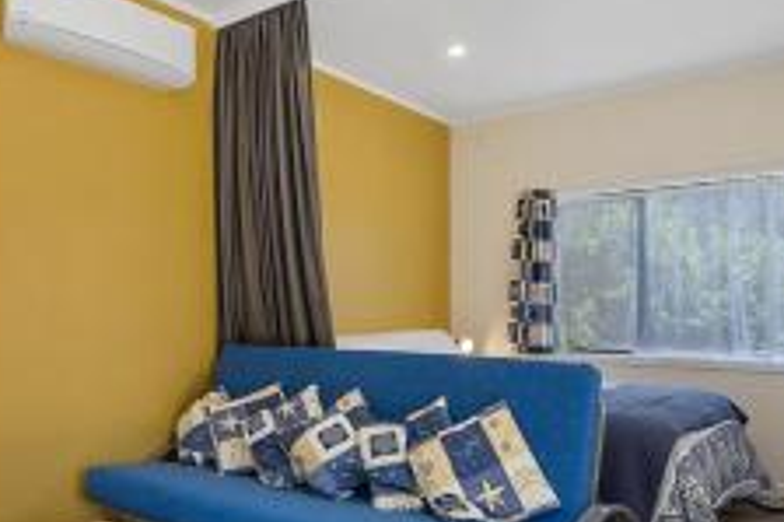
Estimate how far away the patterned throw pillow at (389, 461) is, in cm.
241.0
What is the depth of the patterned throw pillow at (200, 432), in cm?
303.1
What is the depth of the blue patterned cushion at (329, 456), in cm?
254.0
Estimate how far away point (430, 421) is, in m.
2.49
